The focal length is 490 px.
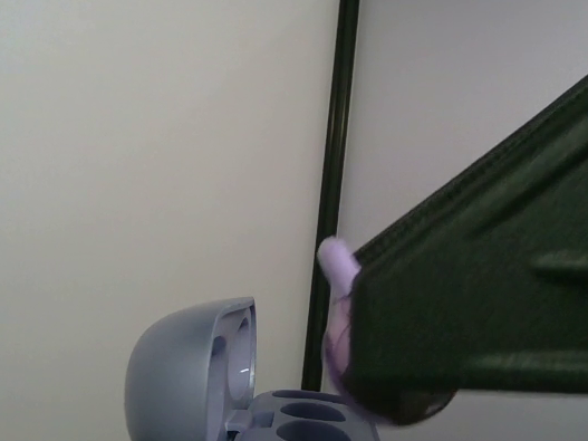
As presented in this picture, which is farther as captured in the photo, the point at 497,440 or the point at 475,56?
the point at 475,56

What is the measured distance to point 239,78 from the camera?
0.76 metres

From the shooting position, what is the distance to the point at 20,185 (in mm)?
552

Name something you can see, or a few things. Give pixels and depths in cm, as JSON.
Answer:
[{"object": "charging case", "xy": [198, 405], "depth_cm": 6.7}, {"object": "dark earbud", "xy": [392, 405], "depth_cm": 6.3}]

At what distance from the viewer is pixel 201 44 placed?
704 millimetres

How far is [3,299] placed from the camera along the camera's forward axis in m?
0.55

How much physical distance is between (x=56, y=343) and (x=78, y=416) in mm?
106

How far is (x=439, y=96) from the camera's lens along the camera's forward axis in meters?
0.79

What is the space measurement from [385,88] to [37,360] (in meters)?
0.68

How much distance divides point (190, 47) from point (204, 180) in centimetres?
18.8

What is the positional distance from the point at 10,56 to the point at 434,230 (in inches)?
23.67

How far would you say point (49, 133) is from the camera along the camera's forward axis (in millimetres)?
568

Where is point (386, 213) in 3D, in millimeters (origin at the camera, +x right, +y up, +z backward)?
(162, 11, -845)

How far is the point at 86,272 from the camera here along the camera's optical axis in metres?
0.61

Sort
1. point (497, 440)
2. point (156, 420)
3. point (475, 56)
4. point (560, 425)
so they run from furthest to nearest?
point (475, 56), point (497, 440), point (560, 425), point (156, 420)

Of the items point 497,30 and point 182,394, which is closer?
point 182,394

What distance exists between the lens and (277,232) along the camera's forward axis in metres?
0.85

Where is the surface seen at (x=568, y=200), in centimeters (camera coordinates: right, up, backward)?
(3.2, 0.2, -5.6)
